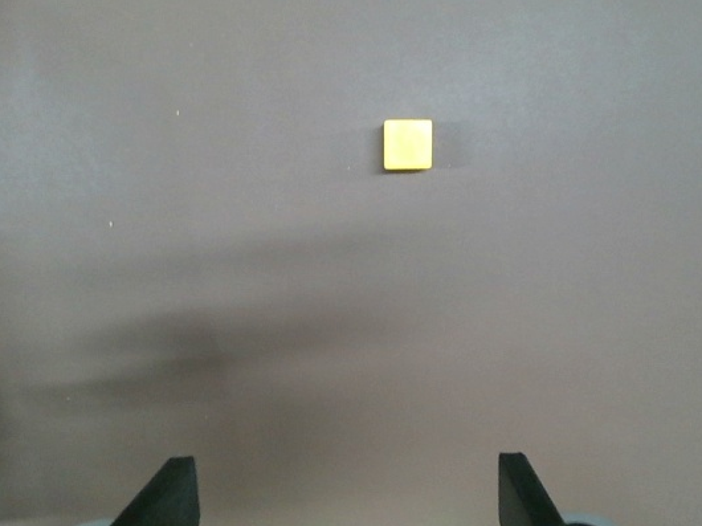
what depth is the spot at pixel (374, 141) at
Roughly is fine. about 23 in
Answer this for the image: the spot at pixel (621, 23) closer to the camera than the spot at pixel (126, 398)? yes
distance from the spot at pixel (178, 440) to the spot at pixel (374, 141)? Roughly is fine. about 18 in
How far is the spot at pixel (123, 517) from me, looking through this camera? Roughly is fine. about 5 in
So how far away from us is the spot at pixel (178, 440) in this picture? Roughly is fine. about 26 in
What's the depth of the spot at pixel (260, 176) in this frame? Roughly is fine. about 23 in
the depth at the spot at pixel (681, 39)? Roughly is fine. about 21 in
